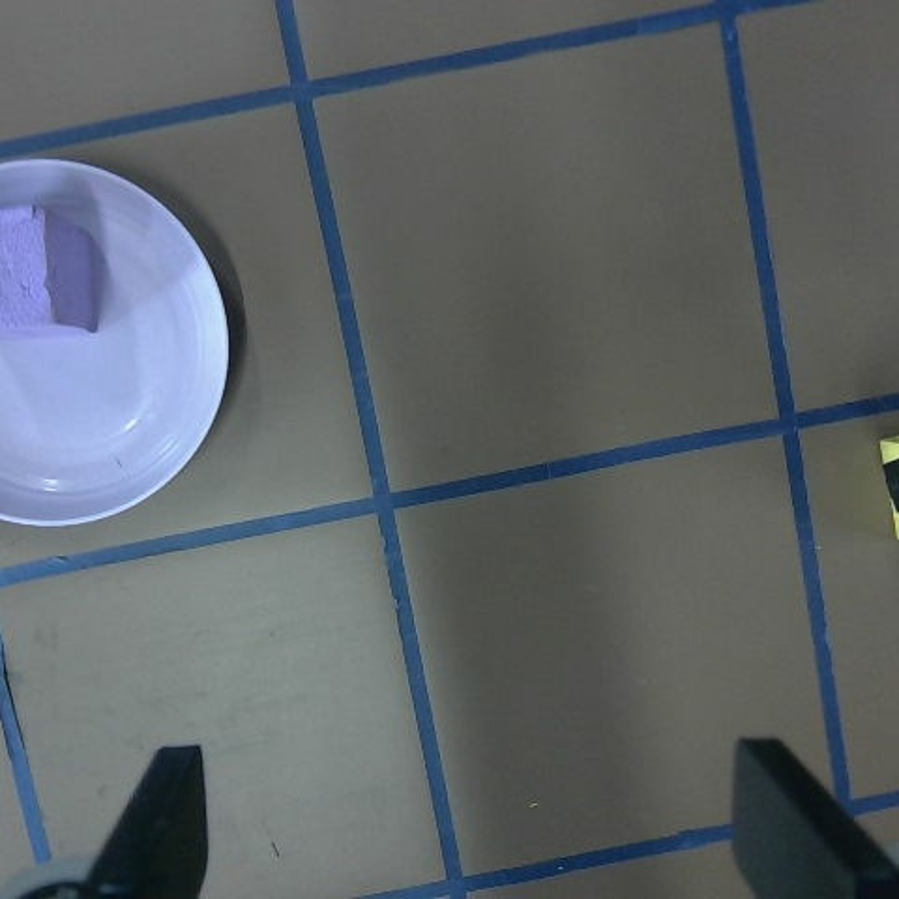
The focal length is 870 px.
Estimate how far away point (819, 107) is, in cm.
49.0
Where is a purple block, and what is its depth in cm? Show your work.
Pixel: (15, 272)
Opposite edges: (19, 206), (19, 330)
Size in pixels = 330 - 206 = 124 px
Physical size: about 6.1 cm
Distance = focal length * physical size / size in pixels = 870 * 6.1 / 124 = 42.8 cm
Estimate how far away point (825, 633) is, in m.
0.512
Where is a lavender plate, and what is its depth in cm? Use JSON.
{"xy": [72, 459], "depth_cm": 49.5}
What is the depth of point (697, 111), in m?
0.489
